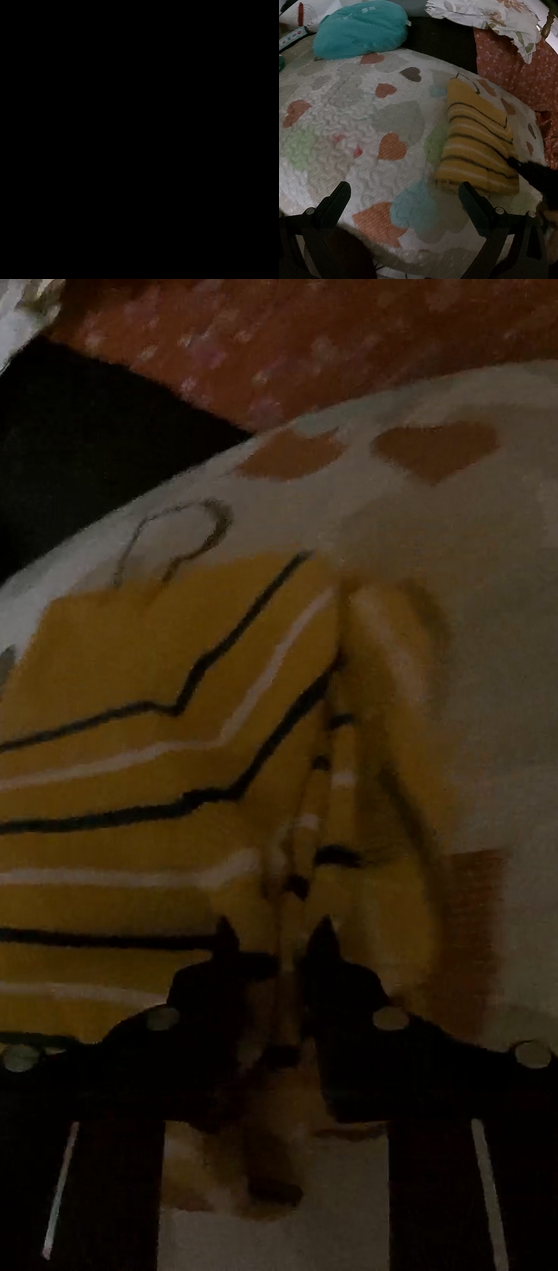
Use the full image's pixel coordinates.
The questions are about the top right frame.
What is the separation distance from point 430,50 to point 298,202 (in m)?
0.664

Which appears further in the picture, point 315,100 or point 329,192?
point 315,100

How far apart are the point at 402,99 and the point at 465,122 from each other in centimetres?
16.7

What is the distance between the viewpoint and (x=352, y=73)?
32.8cm

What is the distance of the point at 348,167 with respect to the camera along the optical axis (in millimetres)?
203

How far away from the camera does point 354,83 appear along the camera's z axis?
1.022 ft

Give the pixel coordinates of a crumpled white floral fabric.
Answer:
[487,15]

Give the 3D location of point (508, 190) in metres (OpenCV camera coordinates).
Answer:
(0.191, 0.103, 0.214)

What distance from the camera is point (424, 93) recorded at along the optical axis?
346mm

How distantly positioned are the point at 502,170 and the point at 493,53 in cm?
48.6

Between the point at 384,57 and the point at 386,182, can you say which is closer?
the point at 386,182

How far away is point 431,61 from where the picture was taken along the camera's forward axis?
449mm

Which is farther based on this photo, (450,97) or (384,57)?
(384,57)

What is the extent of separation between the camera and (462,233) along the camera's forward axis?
19.5cm

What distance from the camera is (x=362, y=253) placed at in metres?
0.143

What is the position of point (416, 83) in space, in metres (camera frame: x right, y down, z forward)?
(-0.004, -0.162, 0.360)

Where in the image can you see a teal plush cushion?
(361, 30)

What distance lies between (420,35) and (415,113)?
40.3cm

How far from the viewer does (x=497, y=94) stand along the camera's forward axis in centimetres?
45.9
